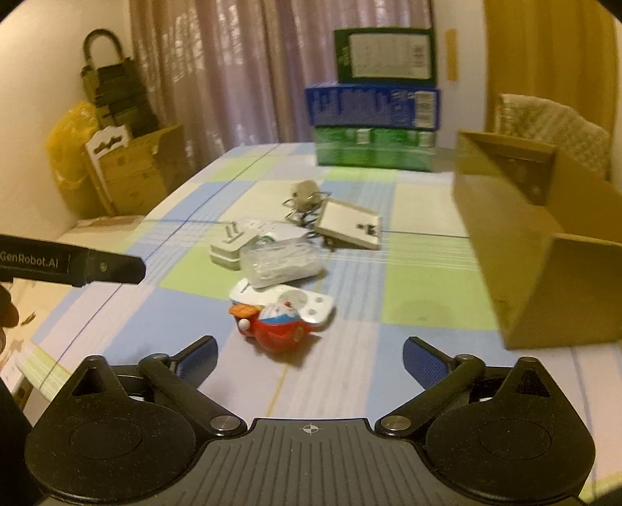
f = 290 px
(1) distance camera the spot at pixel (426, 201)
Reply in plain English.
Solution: Roughly 46.5cm.
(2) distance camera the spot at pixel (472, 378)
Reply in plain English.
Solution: Roughly 7.3cm.
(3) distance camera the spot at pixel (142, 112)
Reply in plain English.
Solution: Roughly 156.7cm.
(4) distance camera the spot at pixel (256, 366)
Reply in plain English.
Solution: Roughly 25.5cm.
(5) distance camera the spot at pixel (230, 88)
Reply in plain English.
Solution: Roughly 144.2cm.
